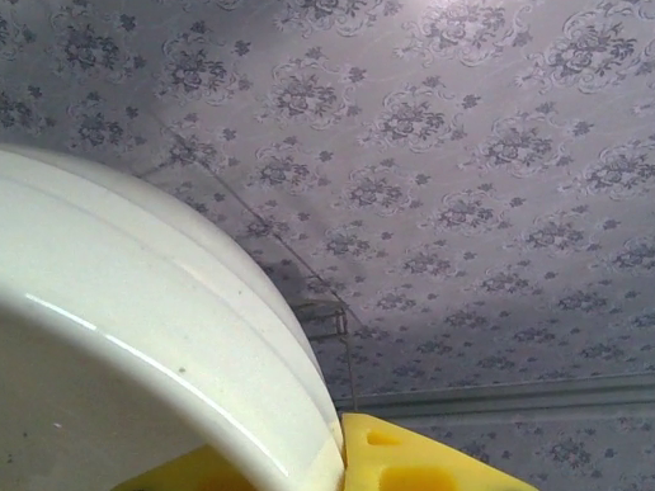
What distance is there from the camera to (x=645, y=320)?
546 mm

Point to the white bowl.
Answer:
(59, 371)

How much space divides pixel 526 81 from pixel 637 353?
1.376ft

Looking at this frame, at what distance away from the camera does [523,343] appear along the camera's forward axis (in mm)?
624

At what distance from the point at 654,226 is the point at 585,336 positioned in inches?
7.72

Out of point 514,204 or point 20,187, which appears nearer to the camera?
point 20,187

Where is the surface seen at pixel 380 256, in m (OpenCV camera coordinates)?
(0.056, 0.013, 0.537)

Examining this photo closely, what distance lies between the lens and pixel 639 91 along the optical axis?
34.7 cm

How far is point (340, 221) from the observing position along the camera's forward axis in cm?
50.2

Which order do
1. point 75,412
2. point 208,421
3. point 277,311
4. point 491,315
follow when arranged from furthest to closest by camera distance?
point 491,315 → point 75,412 → point 277,311 → point 208,421

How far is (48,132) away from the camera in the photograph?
0.47 meters

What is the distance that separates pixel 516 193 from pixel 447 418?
45.1cm

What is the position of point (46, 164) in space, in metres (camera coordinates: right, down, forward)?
(-0.040, -0.012, 0.070)

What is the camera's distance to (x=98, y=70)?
1.323 ft

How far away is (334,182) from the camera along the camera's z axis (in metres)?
0.46

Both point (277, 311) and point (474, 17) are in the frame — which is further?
point (474, 17)

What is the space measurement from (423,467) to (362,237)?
0.45 metres

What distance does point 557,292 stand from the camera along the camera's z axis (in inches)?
21.02
